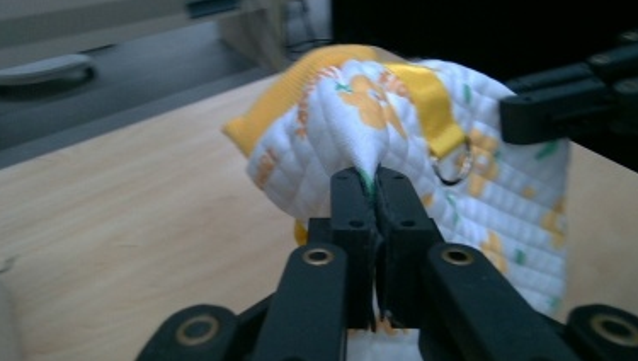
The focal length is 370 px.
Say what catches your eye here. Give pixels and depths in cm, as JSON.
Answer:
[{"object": "cloth", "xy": [368, 114], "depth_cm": 12.2}]

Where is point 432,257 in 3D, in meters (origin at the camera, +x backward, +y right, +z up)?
(-0.068, 0.021, -0.014)

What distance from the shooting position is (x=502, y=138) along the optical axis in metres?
0.169

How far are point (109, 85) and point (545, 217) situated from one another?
5.923ft

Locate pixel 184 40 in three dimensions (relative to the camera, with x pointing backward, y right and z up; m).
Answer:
(-1.966, -0.713, 0.746)

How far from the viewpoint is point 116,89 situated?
158.8cm

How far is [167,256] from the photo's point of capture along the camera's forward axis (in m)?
0.325

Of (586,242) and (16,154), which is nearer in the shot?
(586,242)

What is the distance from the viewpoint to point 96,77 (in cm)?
165.3

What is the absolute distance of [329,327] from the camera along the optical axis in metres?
0.051

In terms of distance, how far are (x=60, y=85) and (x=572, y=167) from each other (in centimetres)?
187.3

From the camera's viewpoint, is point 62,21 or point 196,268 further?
point 62,21

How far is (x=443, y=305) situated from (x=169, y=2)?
147.4cm

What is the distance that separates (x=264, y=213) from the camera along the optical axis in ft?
1.193

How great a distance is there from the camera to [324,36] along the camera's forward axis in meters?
1.794

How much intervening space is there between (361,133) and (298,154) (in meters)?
0.034

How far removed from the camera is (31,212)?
0.360 meters

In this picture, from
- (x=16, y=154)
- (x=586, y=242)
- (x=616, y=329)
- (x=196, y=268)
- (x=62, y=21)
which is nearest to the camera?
(x=616, y=329)
